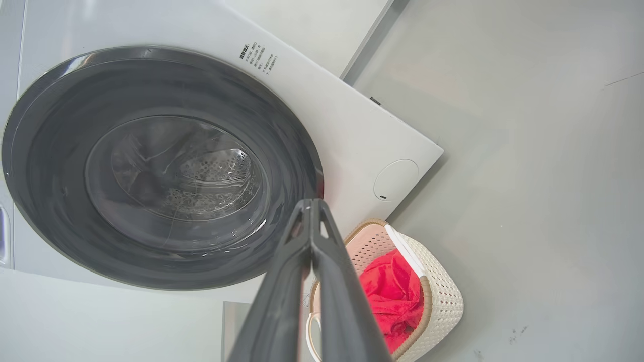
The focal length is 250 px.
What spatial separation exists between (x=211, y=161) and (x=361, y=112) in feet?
0.984

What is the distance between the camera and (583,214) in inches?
13.60

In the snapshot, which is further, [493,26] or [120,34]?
[493,26]

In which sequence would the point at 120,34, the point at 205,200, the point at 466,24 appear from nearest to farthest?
the point at 120,34
the point at 205,200
the point at 466,24

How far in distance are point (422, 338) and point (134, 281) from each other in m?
0.566

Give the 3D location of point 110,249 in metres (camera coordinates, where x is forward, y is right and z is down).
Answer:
(0.463, -0.407, 0.095)

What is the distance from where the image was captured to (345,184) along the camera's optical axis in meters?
0.533

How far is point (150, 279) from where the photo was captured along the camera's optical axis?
0.517 metres

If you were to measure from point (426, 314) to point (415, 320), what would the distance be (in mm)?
73

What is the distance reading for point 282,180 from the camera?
47.7 cm

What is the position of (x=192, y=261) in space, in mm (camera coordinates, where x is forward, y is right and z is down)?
(543, -286, 137)

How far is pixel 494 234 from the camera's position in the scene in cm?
44.6

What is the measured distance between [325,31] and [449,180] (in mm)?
709

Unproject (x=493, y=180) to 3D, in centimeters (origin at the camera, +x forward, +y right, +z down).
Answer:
(47.9, 33.5, -3.9)

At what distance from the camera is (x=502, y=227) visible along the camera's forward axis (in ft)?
1.438

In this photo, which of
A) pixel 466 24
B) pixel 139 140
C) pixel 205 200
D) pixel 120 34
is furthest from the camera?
pixel 466 24

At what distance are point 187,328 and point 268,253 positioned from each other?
1082 mm

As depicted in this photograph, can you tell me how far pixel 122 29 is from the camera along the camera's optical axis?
307 mm

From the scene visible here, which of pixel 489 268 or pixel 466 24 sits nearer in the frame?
pixel 489 268

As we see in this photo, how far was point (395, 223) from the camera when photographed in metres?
0.651

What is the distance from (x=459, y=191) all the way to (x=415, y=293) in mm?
244

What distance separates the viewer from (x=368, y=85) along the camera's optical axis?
3.323ft

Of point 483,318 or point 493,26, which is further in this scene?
point 493,26
